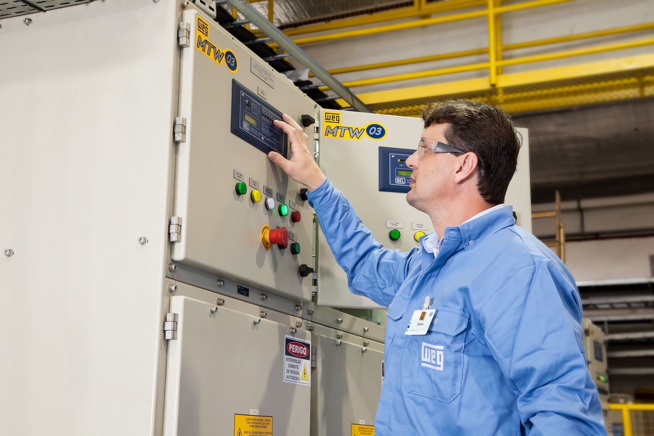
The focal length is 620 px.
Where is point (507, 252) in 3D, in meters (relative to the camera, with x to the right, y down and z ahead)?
(0.48, 0.09, 1.65)

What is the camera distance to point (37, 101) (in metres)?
2.00

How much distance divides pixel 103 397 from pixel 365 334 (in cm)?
160

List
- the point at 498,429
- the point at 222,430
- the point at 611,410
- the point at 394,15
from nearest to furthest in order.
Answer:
the point at 498,429, the point at 222,430, the point at 394,15, the point at 611,410

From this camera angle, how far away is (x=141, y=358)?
1.67 meters

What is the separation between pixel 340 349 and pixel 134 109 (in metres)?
1.42

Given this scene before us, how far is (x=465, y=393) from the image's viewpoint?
1.57 meters

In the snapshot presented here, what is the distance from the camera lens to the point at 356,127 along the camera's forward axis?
282 centimetres

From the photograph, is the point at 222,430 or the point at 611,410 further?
the point at 611,410

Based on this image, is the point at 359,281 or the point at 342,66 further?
the point at 342,66

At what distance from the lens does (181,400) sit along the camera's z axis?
169cm

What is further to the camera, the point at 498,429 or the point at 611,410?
the point at 611,410

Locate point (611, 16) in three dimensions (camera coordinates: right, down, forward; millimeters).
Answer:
(2075, -1471, 4555)

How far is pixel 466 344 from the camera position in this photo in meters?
1.63

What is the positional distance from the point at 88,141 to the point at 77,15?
45 cm

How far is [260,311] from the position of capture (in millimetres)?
2207

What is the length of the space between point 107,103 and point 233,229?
0.54 meters

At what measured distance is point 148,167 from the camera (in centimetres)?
180

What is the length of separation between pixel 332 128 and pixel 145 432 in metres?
1.58

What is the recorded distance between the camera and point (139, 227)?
1.76 meters

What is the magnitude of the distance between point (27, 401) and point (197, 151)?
86 cm

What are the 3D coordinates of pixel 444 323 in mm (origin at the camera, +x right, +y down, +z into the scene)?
(314, 283, 1669)

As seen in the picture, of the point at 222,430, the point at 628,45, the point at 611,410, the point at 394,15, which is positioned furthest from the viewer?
the point at 611,410
